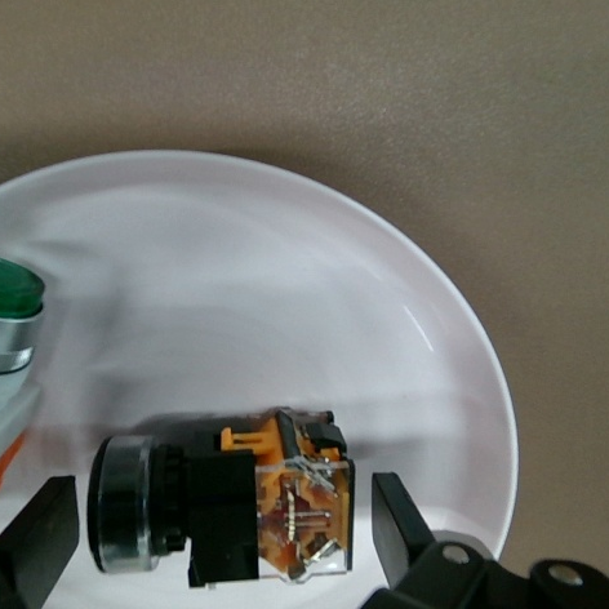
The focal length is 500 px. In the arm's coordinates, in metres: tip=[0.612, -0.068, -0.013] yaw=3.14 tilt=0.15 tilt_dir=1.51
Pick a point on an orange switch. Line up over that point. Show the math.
Orange switch: at (223, 506)
Where the gripper would land: (224, 483)
Gap right in the image ≈ 0.003 m
Gap up in the image ≈ 0.019 m, after correcting for the viewing angle (in raw pixels, the point is below the landing spot)
Image right, in the arm's axes = (cos(yaw), sin(yaw)) = (cos(3.14), sin(3.14)) = (-1.000, 0.002)
Image up, in the arm's axes = (-sin(yaw), cos(yaw)) = (-0.002, -1.000)
Move = gap right * image right + gap up * image up = 0.003 * (-1.000, 0.002) + 0.019 * (-0.002, -1.000) = (-0.003, -0.019) m
New position = tip + move = (0.612, -0.068) + (-0.003, -0.019) = (0.609, -0.087) m
Length of the move = sqrt((-0.003)^2 + (-0.019)^2) = 0.019 m
Already lined up (within 0.02 m)? 0.019 < 0.02, so yes
